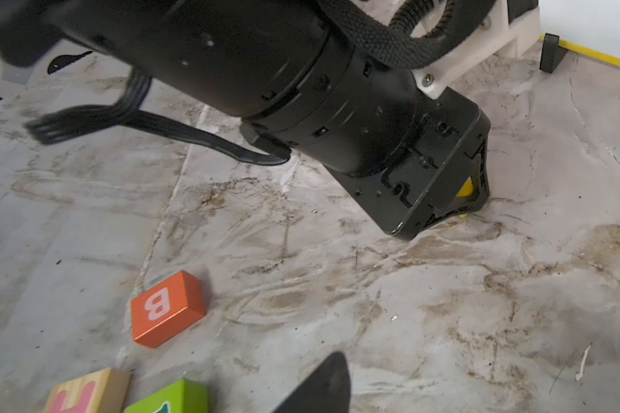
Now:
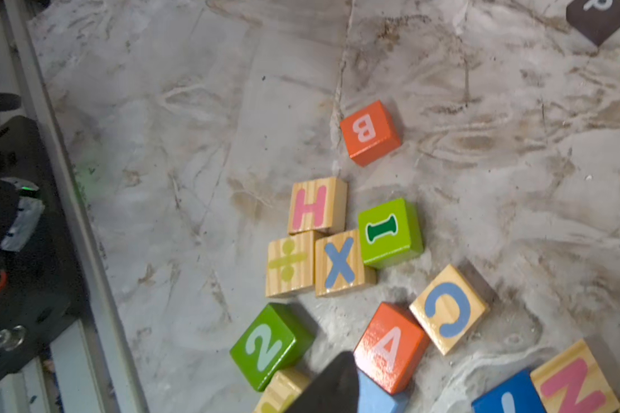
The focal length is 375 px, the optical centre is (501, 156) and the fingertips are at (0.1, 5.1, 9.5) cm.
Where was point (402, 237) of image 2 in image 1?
out of view
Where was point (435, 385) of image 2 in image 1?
out of view
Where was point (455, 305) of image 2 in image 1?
out of view
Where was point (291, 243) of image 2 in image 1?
out of view
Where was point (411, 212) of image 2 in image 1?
[195, 393]
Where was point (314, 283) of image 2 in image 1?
out of view
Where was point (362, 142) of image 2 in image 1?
[151, 321]
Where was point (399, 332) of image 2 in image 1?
out of view
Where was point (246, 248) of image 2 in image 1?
out of view
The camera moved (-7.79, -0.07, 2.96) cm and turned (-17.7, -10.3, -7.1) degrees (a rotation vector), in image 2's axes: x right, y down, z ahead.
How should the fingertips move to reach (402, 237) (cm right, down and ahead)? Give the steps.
Same point in image 1: out of view, so can't triangulate
Depth: about 20.3 cm
Right of the camera: about -5.3 cm
Down from the camera: about 4.1 cm
Offset = (right, down, depth) - fingertips = (-5.3, 4.1, 20.3) - (0.1, 5.1, 9.5) = (-5.4, -1.0, 10.8) cm
Would closing now pinch that exact spot? no
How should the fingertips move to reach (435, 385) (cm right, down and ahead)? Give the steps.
Same point in image 1: out of view, so can't triangulate
Depth: about 19.1 cm
Right of the camera: about -3.4 cm
Down from the camera: about 10.9 cm
Offset = (right, down, depth) - fingertips = (-3.4, 10.9, 19.1) - (0.1, 5.1, 9.5) = (-3.5, 5.8, 9.6) cm
Would closing now pinch that exact spot? no
